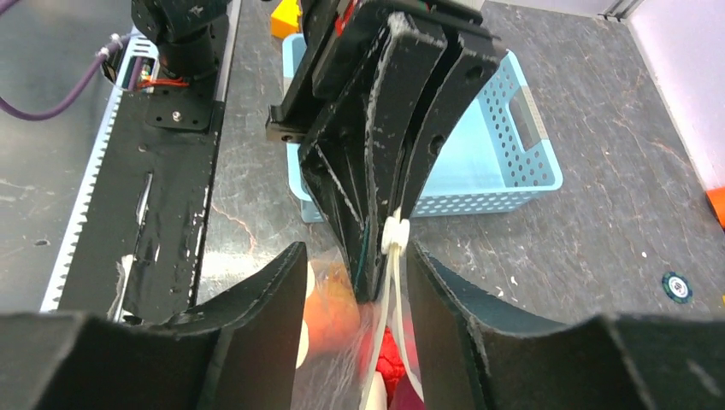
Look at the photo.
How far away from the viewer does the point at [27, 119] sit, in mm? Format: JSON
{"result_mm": 397}
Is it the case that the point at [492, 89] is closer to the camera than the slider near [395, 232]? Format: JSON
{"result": false}
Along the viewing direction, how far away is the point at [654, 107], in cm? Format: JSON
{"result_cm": 61.2}
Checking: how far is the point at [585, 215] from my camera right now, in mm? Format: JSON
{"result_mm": 492}
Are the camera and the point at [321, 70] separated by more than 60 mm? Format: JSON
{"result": true}
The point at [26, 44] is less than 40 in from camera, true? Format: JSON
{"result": true}
